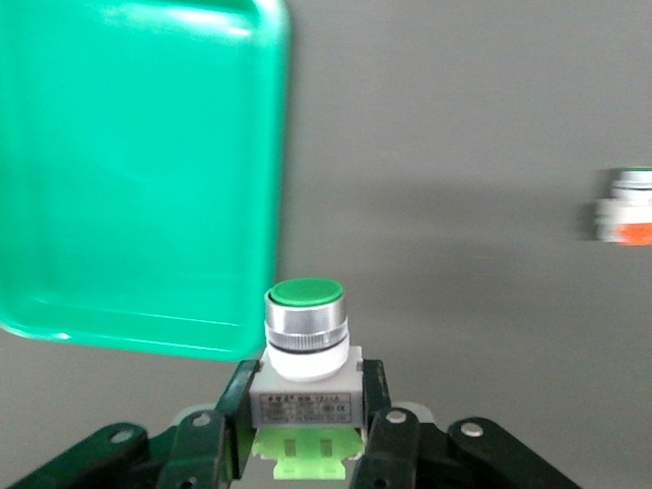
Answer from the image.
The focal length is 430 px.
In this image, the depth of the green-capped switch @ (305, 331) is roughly 14.4 centimeters.
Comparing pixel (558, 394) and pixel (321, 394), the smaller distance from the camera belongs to pixel (321, 394).
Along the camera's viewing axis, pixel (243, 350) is 41.4 centimeters out.
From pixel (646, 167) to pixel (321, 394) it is 37.0 centimeters.
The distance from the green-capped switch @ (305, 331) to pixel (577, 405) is 43.4 centimeters.
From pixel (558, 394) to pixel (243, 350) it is 32.9 centimeters.
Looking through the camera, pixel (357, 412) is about 14.4 centimeters away.
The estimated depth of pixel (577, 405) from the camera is 44.9 centimeters.
